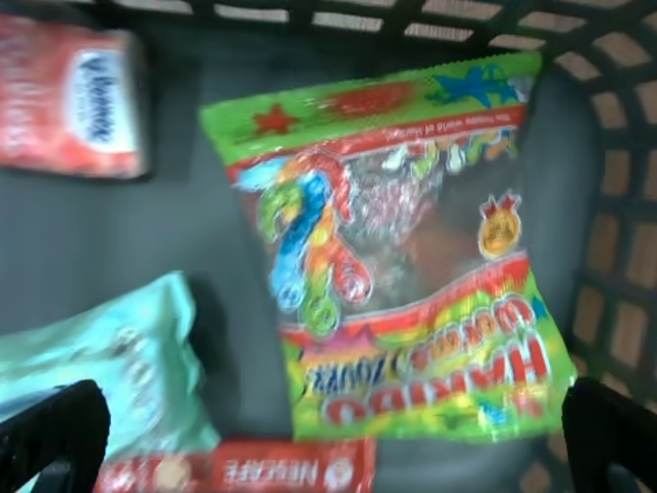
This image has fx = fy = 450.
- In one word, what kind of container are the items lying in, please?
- Basket
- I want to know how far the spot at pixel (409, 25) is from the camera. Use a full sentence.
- The estimated depth of the spot at pixel (409, 25) from the camera is 0.174 m.
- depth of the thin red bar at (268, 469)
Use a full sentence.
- The photo places the thin red bar at (268, 469) at a depth of 0.206 m.
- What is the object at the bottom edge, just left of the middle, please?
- A red Nescafe stick packet
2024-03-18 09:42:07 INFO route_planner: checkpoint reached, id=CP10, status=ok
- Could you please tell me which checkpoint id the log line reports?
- CP10
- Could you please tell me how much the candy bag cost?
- Can't tell from the photo
